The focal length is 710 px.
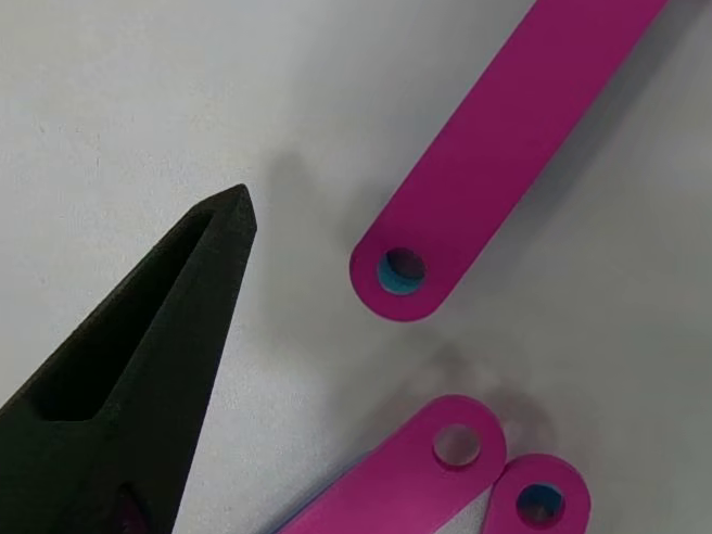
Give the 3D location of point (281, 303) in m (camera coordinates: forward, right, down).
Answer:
(0.153, -0.015, 0.007)

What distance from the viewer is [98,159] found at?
0.511 ft

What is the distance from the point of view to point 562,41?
0.416 ft

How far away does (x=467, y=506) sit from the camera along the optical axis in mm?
151

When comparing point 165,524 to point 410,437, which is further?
point 410,437

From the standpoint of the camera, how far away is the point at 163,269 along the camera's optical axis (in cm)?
10.9

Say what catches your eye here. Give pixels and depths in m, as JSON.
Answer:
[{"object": "loose pink strip", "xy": [552, 87], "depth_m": 0.128}]

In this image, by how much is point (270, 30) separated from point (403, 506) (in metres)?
0.10

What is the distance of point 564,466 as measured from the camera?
13.6 centimetres

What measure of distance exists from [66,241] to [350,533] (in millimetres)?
84

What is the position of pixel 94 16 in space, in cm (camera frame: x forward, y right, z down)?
(15.4, -5.3, -5.2)

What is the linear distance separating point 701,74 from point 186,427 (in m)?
0.12

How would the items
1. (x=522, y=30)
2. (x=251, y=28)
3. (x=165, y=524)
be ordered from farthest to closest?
(x=251, y=28) → (x=522, y=30) → (x=165, y=524)

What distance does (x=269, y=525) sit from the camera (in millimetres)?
156

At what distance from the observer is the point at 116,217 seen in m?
0.16

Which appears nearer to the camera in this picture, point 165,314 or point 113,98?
point 165,314

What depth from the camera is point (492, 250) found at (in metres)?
0.14

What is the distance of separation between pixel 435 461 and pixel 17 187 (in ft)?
0.34
